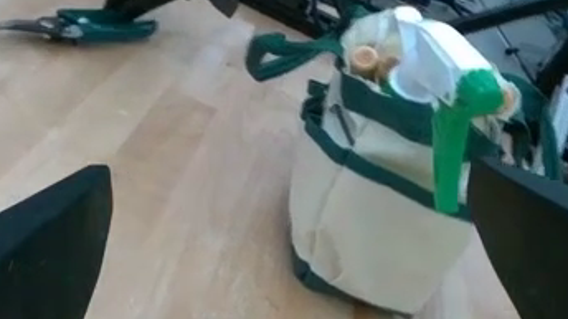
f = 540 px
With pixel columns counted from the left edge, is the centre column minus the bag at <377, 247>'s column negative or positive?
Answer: Negative
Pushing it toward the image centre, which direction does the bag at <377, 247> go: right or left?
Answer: Left
